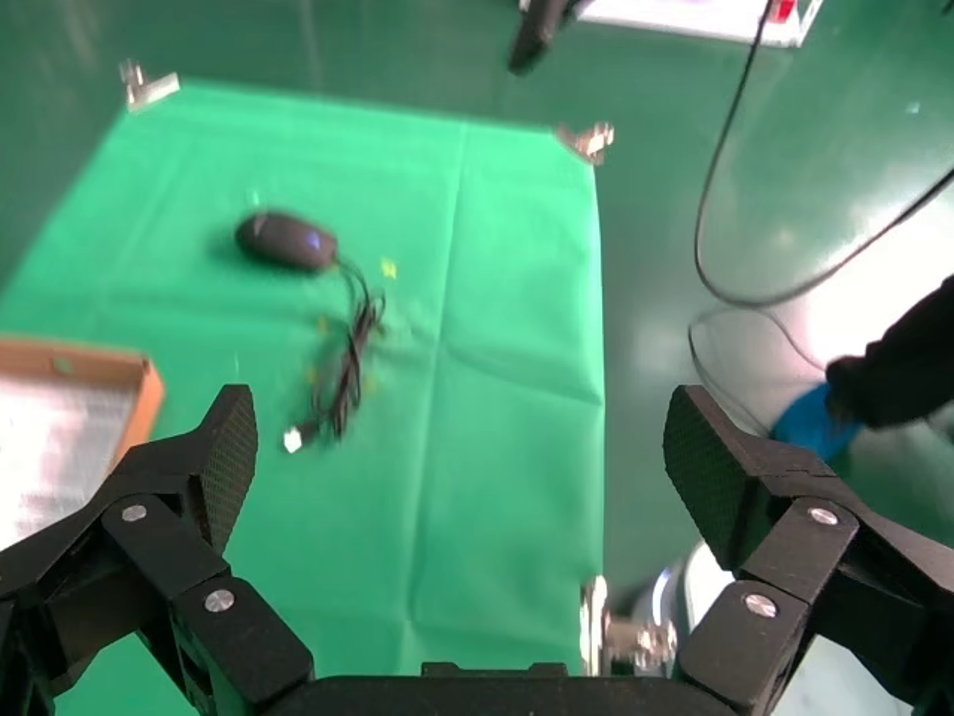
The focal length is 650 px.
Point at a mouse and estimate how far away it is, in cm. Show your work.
Position in the image: (285, 240)
Edge pixels: (240, 226), (338, 254)
Span in the image = sqrt((338 - 240)^2 + (254 - 226)^2) = 102 px
Real span: about 9.4 cm
Distance from the camera = focal length * real span / span in the image = 650 * 9.4 / 102 = 59.9 cm
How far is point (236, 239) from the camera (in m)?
0.62
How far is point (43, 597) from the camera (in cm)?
9.3
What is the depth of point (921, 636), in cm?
9.3
